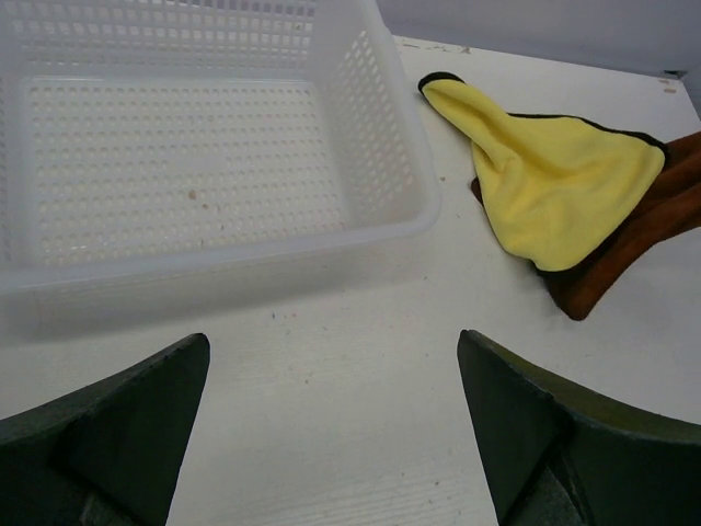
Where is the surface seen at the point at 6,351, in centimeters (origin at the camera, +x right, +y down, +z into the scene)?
(-25.4, 6.1, 30.5)

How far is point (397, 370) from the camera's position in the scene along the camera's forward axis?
394 millimetres

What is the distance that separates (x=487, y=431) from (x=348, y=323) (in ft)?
0.921

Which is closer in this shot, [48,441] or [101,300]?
[48,441]

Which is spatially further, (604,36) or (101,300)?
(604,36)

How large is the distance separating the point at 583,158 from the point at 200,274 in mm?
419

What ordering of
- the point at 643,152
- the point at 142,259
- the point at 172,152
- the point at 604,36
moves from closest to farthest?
the point at 142,259
the point at 172,152
the point at 643,152
the point at 604,36

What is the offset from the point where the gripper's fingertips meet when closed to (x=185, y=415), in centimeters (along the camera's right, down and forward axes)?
(-4.3, 2.0, -2.3)

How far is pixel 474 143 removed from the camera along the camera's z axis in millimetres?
514

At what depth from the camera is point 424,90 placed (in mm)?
509

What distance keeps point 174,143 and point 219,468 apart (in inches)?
11.26

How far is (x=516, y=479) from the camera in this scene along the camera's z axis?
9.8 centimetres

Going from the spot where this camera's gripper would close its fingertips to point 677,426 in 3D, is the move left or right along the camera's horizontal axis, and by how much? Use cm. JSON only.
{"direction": "right", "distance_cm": 6.0}

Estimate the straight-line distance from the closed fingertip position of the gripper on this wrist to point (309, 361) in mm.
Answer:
233

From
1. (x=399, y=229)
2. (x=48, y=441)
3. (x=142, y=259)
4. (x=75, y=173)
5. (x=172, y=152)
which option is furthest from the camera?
(x=172, y=152)

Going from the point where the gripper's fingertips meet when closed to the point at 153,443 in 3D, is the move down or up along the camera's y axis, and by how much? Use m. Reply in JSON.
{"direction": "down", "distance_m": 0.019}

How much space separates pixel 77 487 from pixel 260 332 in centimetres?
29.2

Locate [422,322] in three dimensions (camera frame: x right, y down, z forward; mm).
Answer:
(63, 55, 418)

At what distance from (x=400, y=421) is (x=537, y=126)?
37.5 centimetres

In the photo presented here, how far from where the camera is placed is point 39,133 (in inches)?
14.13

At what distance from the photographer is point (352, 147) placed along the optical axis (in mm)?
426

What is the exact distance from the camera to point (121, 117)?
1.267ft

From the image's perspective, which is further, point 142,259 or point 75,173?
point 75,173

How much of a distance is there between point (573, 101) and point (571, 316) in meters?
0.342

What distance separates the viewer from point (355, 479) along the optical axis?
35.1cm

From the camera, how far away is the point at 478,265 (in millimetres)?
462

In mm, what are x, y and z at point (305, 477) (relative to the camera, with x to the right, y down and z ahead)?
(-42, 168, 339)
